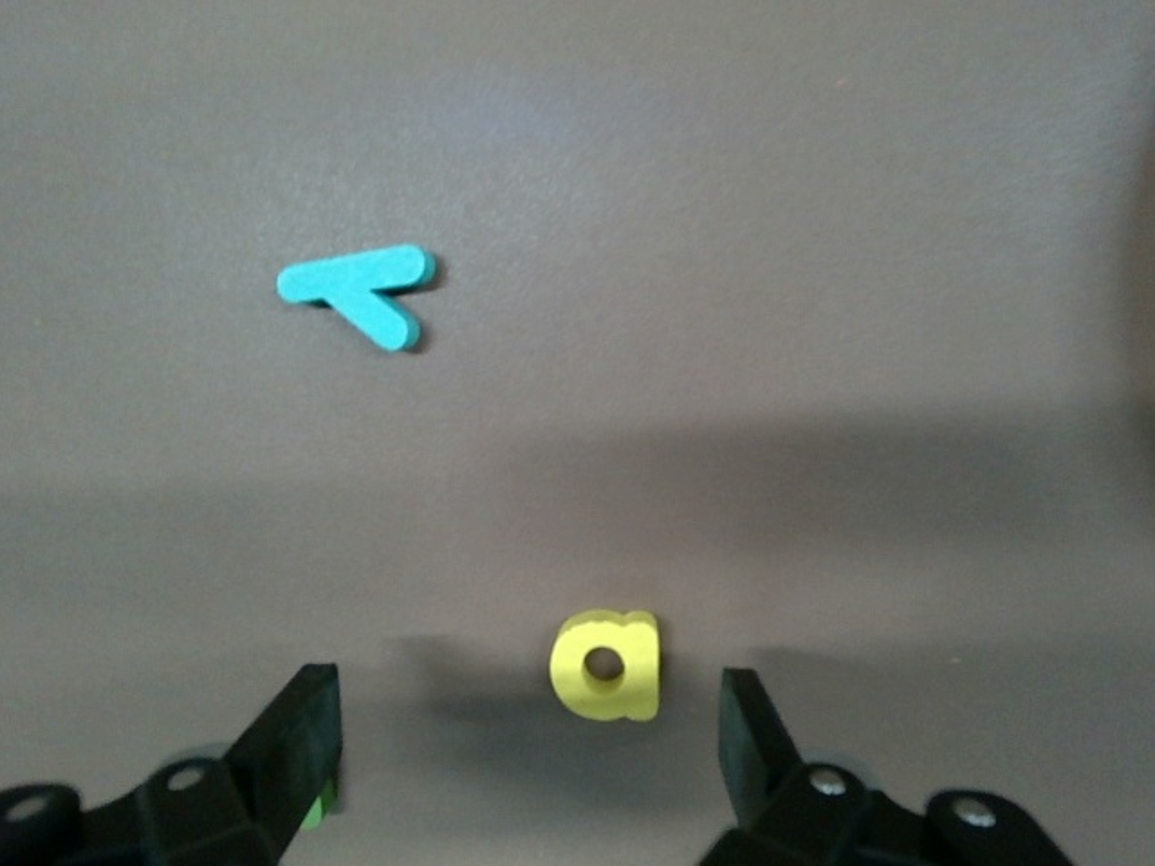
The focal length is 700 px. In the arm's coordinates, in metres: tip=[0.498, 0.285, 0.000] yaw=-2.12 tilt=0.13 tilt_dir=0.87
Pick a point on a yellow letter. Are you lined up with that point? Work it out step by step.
Yellow letter: pixel (627, 695)
Going straight down, the gripper lands at: (541, 677)
Error right in the picture ≈ 0.021 m
Error up in the picture ≈ 0.000 m
Picture right, in the arm's axes = (cos(yaw), sin(yaw)) = (cos(-2.12), sin(-2.12)) = (-0.522, -0.853)
Picture up, in the arm's axes = (-sin(yaw), cos(yaw)) = (0.853, -0.522)
Move = error right × picture right + error up × picture up = 0.021 × (-0.522, -0.853) + 0.000 × (0.853, -0.522) = (-0.011, -0.018) m
New position = tip + move = (0.498, 0.285) + (-0.011, -0.018) = (0.487, 0.267) m
Distance to move = √((-0.011)² + (-0.018)²) = 0.021 m
Lined up (within 0.02 m)? 0.021 ≥ 0.02, so no
